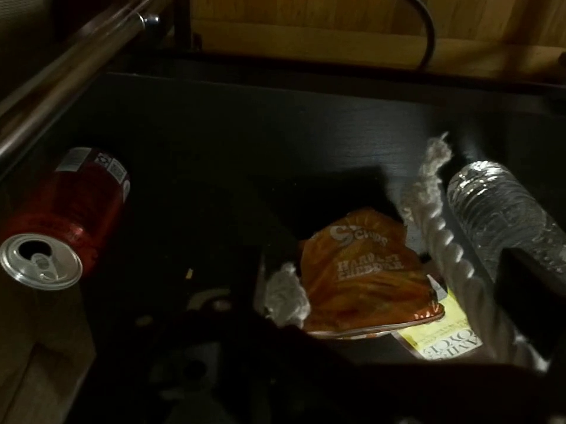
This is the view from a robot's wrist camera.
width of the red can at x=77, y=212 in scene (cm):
6.4
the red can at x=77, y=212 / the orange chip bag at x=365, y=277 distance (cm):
23.5
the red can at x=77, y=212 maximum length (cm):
12.4
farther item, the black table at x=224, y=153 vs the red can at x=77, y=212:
black table
